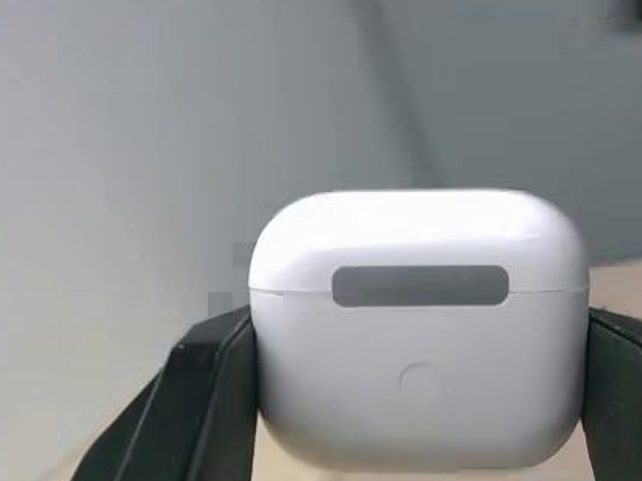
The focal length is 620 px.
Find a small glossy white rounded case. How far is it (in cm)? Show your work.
Position in the image: (417, 314)
Opposite edges: (255, 331), (584, 331)
Apparent size = 584 − 255 = 329 px
Actual size ≈ 4.7 cm
Depth = focal length × actual size / apparent size = 620 × 4.7 / 329 = 8.9 cm
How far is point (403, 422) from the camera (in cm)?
8.9
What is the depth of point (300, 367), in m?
0.089
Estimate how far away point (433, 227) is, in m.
0.084
